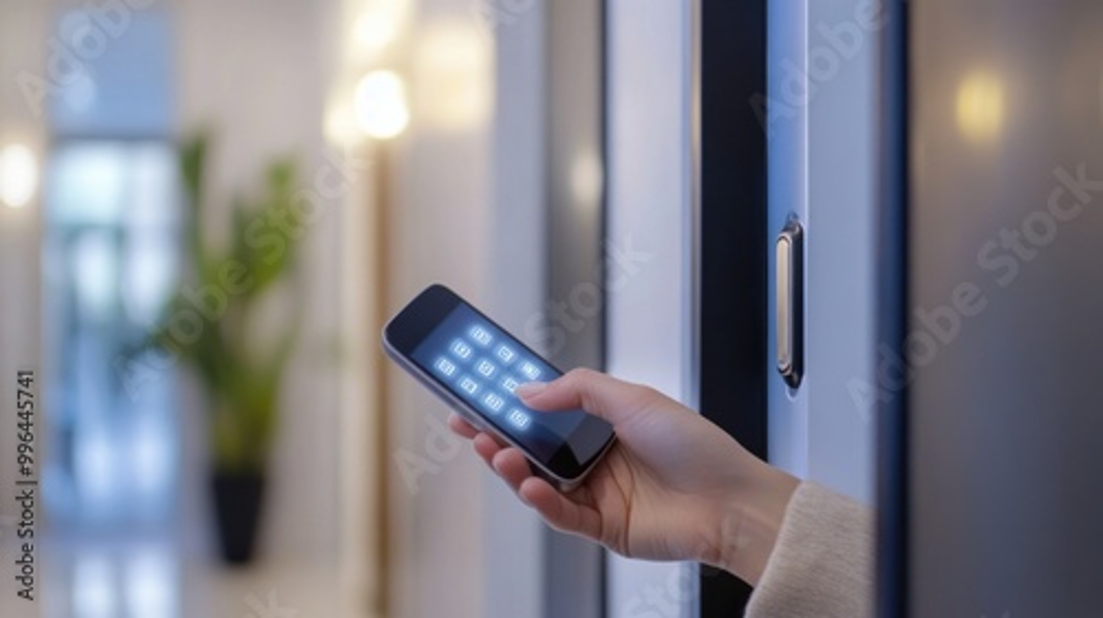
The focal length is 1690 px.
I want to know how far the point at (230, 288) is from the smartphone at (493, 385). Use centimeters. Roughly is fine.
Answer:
Around 52 centimeters
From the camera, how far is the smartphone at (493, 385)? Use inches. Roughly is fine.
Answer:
Around 38 inches
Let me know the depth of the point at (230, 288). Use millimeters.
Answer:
Around 1413 millimeters
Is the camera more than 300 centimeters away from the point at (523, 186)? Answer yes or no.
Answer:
No
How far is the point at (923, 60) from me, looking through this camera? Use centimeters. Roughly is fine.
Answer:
Around 53 centimeters
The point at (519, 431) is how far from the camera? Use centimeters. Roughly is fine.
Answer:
Around 95 centimeters
